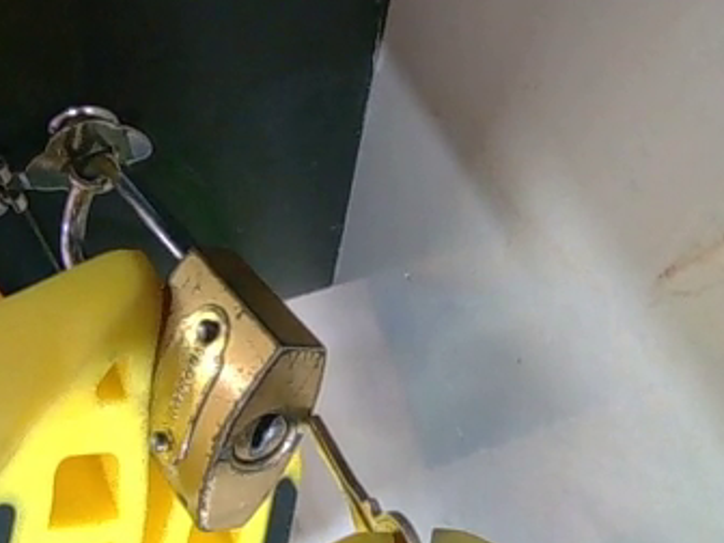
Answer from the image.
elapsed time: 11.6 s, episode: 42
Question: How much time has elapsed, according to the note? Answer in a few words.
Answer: 11.6 seconds

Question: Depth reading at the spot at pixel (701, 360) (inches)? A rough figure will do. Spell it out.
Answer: three inches

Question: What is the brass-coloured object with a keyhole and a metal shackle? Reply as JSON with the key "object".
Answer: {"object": "padlock"}

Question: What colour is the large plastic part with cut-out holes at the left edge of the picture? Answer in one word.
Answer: Yellow

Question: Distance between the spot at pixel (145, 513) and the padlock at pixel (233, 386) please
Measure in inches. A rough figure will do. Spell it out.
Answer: one inch

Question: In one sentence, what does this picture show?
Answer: A close-up of a worn brass padlock hanging by its shackle from a metal fitting on a dark panel, with yellow gripper parts beside it and a pale surface behind.

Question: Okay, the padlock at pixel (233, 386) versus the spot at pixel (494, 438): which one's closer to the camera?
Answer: the padlock at pixel (233, 386)

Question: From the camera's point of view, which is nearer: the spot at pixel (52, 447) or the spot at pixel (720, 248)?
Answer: the spot at pixel (720, 248)

